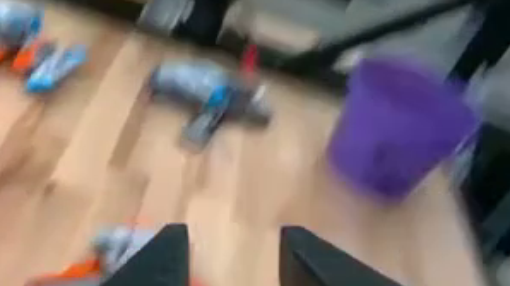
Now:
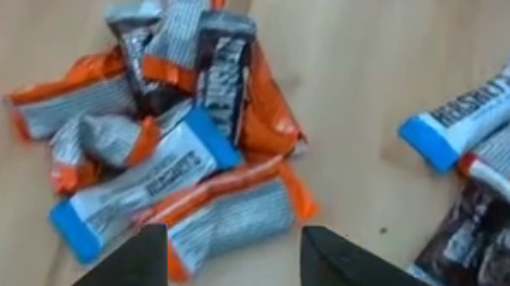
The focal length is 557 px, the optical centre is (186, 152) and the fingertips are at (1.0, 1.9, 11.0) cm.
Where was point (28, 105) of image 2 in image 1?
out of view
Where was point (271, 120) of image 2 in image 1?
out of view
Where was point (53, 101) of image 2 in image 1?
out of view
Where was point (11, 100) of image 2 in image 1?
[31, 282]
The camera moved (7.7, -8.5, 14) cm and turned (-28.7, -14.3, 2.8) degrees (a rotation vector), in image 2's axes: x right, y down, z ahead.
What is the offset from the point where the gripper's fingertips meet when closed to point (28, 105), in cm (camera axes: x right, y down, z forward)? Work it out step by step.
Match in image 1: out of view, so can't triangulate
Depth ≈ 27.1 cm
Right of the camera = (x − centre x) × depth / focal length = (28 − 186) × 27.1 / 557 = -7.7 cm
Down from the camera = (y − centre y) × depth / focal length = (105 − 152) × 27.1 / 557 = -2.3 cm
From the fingertips = (right, down, depth) − fingertips = (-7.7, -2.3, 27.1) − (1.0, 1.9, 11.0) = (-8.7, -4.2, 16.1) cm
Between the fingers? no
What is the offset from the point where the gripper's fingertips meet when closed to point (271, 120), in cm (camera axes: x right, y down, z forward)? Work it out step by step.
Match in image 1: out of view, so can't triangulate
Depth ≈ 28.5 cm
Right of the camera = (x − centre x) × depth / focal length = (271 − 186) × 28.5 / 557 = 4.3 cm
Down from the camera = (y − centre y) × depth / focal length = (120 − 152) × 28.5 / 557 = -1.6 cm
From the fingertips = (right, down, depth) − fingertips = (4.3, -1.6, 28.5) − (1.0, 1.9, 11.0) = (3.3, -3.5, 17.5) cm
Between the fingers? no
